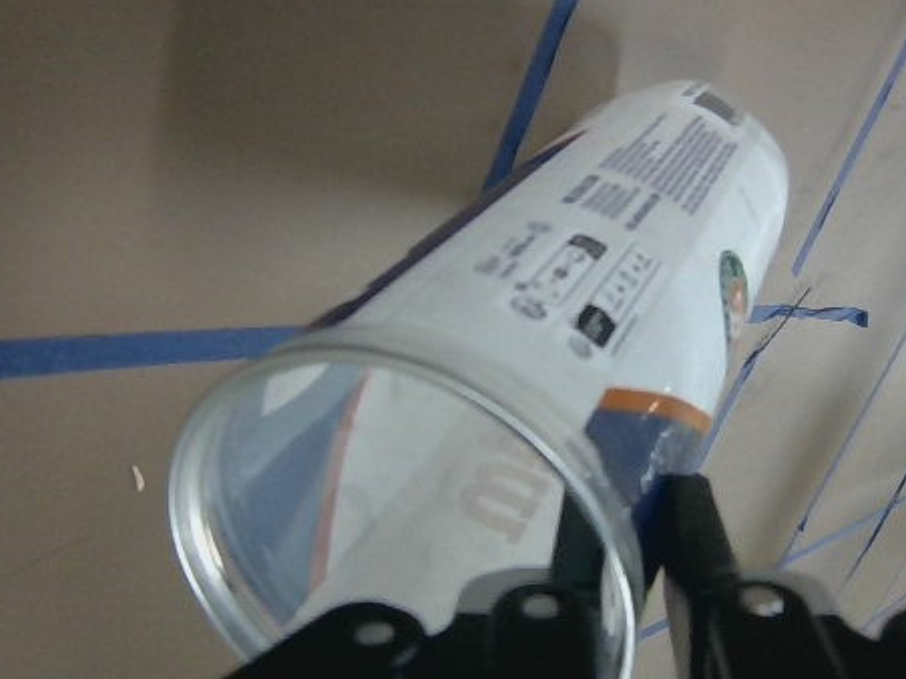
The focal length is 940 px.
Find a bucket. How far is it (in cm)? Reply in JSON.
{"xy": [463, 440], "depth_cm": 20.0}
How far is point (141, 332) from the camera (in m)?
0.230
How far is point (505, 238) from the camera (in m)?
0.170
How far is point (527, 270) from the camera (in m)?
0.161
